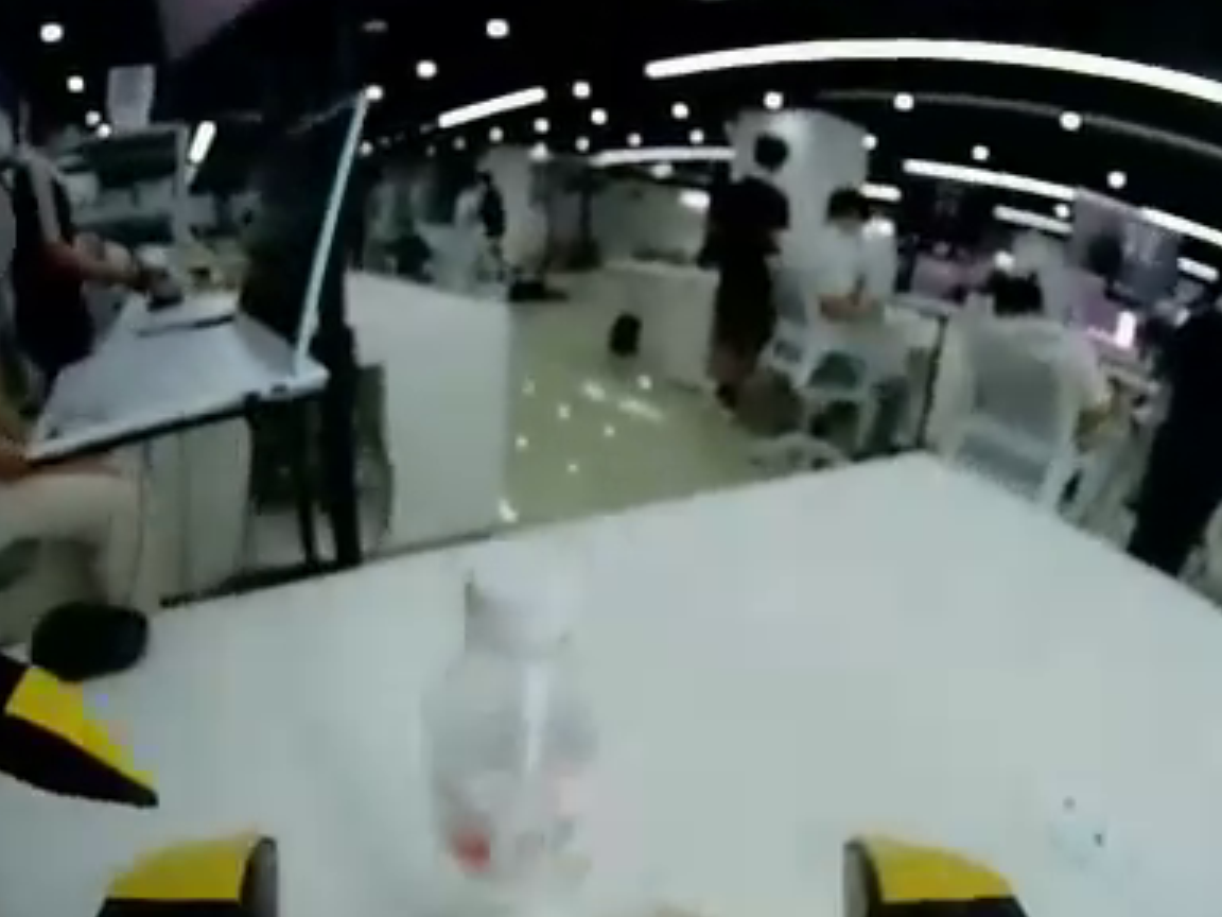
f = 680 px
Does the width of the bottle exceed 12 cm? Answer yes or no. -> No
